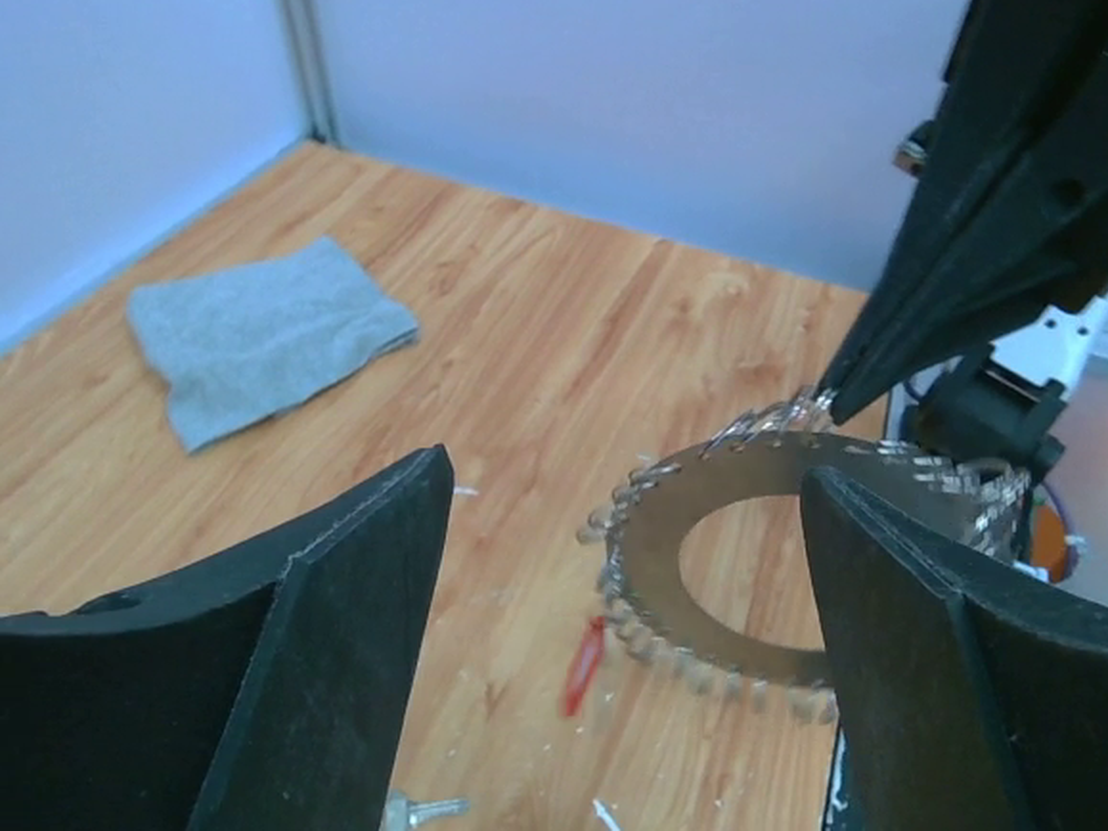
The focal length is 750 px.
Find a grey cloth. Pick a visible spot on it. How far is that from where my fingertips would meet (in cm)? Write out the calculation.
Where the fingertips would meet: pixel (620, 471), depth ~ 14.9 cm
Grey cloth: pixel (243, 341), depth ~ 61.1 cm
Ahead = object depth - fingertip depth = 61.1 - 14.9 = 46.2 cm
Right of the fingertips ~ -31.2 cm
Down from the fingertips ~ -4.9 cm
Distance = sqrt(ahead**2 + right**2 + down**2) = sqrt(46.2**2 + (-31.2)**2 + (-4.9)**2) = 56.0 cm
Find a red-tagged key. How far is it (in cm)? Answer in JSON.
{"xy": [584, 667], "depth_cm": 47.1}
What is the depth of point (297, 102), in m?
0.89
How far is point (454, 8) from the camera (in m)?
0.78
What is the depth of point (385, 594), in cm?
11.0
